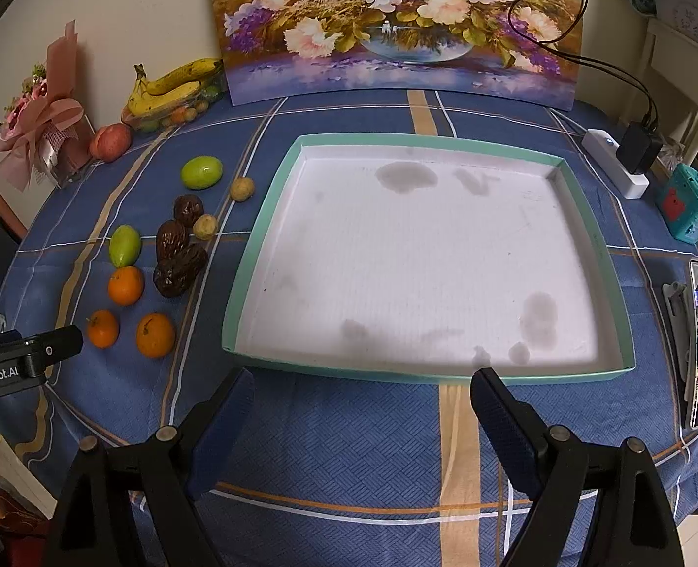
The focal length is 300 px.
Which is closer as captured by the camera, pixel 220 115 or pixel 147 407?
pixel 147 407

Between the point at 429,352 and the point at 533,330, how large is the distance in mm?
82

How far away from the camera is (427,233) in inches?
9.55

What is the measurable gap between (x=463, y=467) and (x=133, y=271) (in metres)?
0.31

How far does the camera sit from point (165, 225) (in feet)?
0.81

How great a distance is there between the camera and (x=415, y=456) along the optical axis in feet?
0.52

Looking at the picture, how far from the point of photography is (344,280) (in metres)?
0.23

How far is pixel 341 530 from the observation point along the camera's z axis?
137mm

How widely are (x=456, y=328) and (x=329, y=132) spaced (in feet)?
0.89

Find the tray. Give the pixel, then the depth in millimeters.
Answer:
(263,242), 237 millimeters

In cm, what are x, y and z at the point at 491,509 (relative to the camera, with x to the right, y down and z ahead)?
(8.6, 13.9, 13.2)

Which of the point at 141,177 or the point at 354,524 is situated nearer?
the point at 354,524

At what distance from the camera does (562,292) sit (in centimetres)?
20.1

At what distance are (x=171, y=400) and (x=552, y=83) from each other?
0.64 meters

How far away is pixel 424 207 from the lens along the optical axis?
10.12 inches

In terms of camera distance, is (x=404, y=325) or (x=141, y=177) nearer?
(x=404, y=325)

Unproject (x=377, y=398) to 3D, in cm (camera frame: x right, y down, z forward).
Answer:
(1.7, 7.3, 18.2)

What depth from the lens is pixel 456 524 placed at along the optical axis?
13.1 cm
